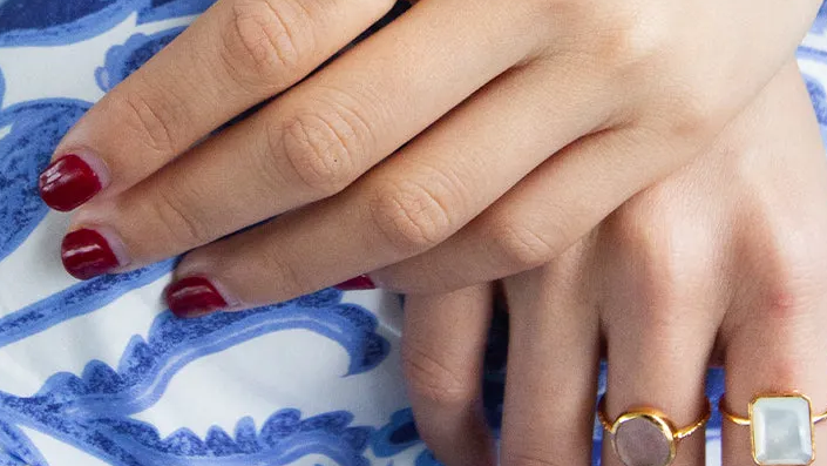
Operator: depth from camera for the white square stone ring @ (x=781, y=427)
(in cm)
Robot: Approximately 31.1cm.
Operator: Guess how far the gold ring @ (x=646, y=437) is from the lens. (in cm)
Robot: Approximately 31.8cm.
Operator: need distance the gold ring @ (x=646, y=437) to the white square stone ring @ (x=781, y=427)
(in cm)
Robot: Approximately 2.6cm.
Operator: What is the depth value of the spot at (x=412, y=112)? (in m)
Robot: Approximately 0.299m.
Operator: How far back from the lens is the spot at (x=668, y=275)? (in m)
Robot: Approximately 0.315m.
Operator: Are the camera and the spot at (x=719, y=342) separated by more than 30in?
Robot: No.
